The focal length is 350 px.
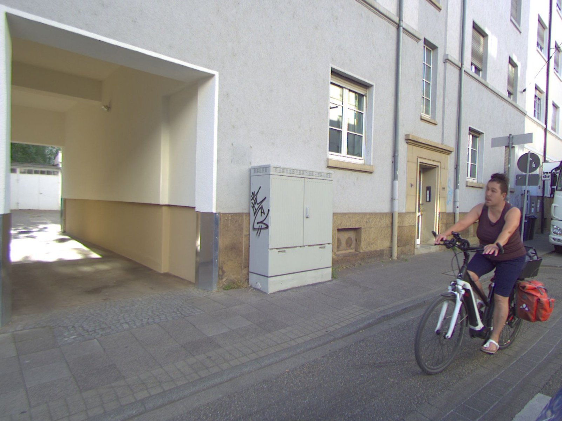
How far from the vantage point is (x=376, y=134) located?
7697mm

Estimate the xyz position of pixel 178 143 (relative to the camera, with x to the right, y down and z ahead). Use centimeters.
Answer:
(-173, -110, 602)

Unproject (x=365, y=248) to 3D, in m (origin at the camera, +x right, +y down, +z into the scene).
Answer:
(1.87, 0.81, 7.55)

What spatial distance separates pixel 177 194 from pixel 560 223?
11236 millimetres

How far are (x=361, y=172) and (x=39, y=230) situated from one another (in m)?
11.8

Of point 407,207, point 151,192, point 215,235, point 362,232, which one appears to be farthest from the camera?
point 407,207

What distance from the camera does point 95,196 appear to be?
9679mm

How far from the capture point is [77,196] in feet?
37.1

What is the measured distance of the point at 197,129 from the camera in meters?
5.37

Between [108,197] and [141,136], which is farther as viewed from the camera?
[108,197]

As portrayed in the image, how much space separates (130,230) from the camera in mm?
7767

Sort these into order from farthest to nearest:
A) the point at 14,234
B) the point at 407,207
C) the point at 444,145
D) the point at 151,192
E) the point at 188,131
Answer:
1. the point at 14,234
2. the point at 444,145
3. the point at 407,207
4. the point at 151,192
5. the point at 188,131

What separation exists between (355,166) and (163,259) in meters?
4.15

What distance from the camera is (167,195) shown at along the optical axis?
638 cm

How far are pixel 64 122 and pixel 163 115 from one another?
8681 millimetres

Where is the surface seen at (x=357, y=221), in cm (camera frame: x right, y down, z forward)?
(162, 23, 731)

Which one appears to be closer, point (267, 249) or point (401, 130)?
point (267, 249)

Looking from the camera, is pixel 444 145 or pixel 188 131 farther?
pixel 444 145

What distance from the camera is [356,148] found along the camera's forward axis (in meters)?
8.03

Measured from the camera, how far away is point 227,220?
207 inches

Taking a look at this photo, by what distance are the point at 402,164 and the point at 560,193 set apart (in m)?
5.99

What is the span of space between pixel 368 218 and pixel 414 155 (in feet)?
8.22

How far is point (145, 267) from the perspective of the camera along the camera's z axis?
22.2 feet
